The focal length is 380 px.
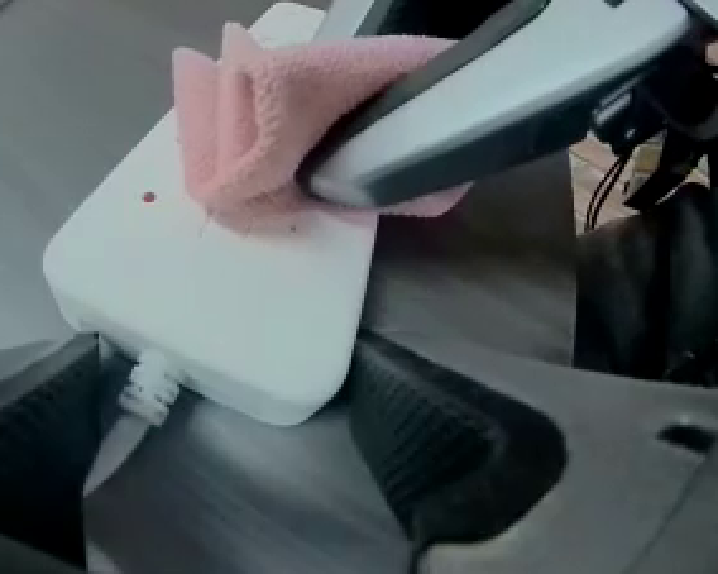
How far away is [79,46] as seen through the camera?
0.15m

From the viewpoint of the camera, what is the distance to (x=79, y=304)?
0.08 metres

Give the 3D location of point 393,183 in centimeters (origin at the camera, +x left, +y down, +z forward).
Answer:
(-1.1, -3.0, 11.4)

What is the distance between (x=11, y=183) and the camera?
10.5 centimetres

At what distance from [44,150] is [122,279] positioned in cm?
9.7

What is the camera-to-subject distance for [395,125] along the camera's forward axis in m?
0.11

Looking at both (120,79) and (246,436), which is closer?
(246,436)

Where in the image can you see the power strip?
[221, 271]

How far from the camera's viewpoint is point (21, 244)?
9.9cm

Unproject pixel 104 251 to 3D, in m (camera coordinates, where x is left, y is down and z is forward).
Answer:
(0.063, -0.006, 0.084)

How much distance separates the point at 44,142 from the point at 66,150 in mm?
13

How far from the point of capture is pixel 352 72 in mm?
95

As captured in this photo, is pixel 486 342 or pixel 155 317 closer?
pixel 155 317

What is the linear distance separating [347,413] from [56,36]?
0.26 meters

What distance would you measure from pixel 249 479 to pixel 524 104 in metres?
0.12

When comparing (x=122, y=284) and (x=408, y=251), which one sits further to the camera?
(x=408, y=251)

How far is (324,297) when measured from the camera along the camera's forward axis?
0.340 feet

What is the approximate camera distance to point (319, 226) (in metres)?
0.12
